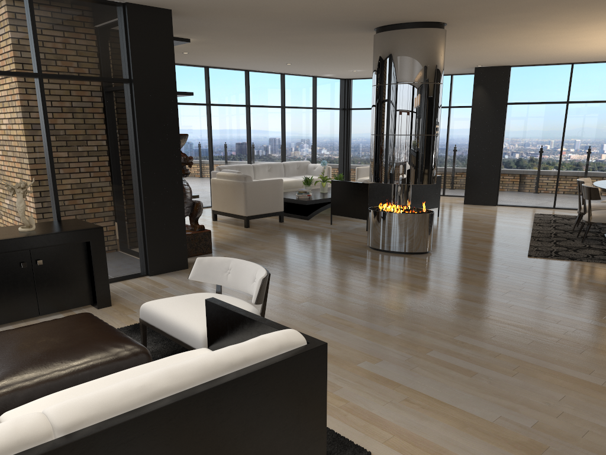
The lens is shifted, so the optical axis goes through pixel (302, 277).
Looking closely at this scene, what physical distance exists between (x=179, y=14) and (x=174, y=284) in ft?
9.41

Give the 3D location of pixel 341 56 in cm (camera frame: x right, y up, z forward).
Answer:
(66, 374, 885)

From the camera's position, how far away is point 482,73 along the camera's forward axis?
34.1 feet

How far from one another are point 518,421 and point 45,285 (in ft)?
12.4

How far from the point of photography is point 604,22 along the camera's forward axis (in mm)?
6066

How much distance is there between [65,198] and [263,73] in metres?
7.20

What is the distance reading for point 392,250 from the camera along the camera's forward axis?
678 centimetres

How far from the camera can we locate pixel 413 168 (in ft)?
21.1

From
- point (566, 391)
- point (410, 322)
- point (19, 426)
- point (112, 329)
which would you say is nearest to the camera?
point (19, 426)

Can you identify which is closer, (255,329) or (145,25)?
(255,329)

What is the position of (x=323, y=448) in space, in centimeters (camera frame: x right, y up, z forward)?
(9, -72, 219)

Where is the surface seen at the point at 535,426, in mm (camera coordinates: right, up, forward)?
(1267, -810, 2850)

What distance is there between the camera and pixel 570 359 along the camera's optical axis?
3.67 m

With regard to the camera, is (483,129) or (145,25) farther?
(483,129)

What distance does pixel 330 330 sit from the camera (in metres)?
4.20

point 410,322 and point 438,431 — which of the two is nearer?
point 438,431

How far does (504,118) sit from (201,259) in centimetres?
872

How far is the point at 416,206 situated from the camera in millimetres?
6721

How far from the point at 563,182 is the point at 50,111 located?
30.6ft

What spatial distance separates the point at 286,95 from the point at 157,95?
22.2 feet

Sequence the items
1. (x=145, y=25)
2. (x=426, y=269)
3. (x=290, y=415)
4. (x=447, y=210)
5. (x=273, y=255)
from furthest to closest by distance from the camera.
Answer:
(x=447, y=210)
(x=273, y=255)
(x=426, y=269)
(x=145, y=25)
(x=290, y=415)

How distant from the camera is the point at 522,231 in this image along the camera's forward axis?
323 inches

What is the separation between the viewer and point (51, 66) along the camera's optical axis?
478 centimetres
